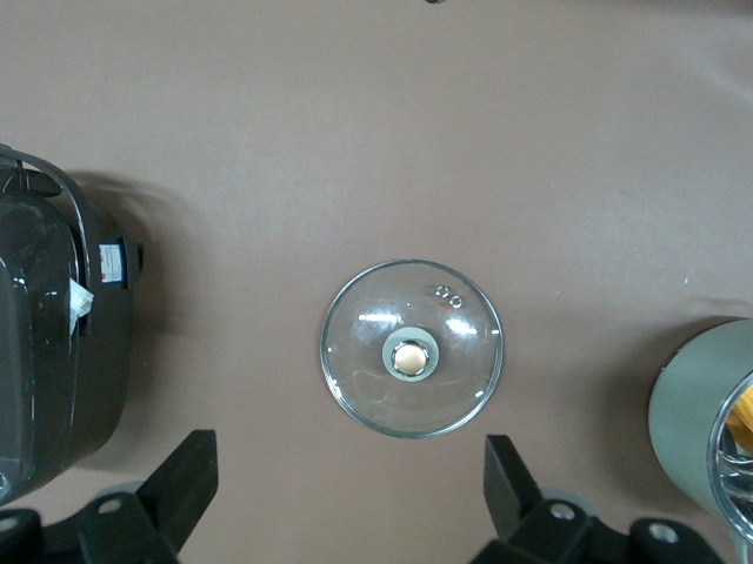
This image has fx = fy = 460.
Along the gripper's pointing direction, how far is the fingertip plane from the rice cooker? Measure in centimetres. 29.8 cm
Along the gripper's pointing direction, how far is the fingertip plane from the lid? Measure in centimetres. 38.6 cm
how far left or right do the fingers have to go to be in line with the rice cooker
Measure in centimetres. 32.8 cm left
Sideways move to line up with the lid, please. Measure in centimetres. 4.9 cm right
